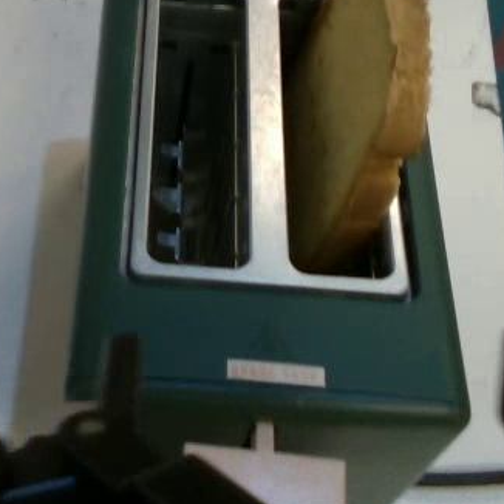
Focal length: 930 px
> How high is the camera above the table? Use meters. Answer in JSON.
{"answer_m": 0.422}
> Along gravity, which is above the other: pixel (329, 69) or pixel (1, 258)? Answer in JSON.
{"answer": "pixel (329, 69)"}
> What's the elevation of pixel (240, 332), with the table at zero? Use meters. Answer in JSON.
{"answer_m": 0.157}
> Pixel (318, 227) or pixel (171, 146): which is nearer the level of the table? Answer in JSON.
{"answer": "pixel (171, 146)"}
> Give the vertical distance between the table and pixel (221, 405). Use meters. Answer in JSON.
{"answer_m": 0.154}
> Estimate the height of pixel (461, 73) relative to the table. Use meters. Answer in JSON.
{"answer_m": 0.000}
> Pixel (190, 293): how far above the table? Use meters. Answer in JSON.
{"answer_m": 0.157}
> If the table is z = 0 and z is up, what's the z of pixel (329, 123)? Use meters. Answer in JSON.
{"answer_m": 0.153}
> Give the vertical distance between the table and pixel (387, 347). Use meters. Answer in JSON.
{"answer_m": 0.157}
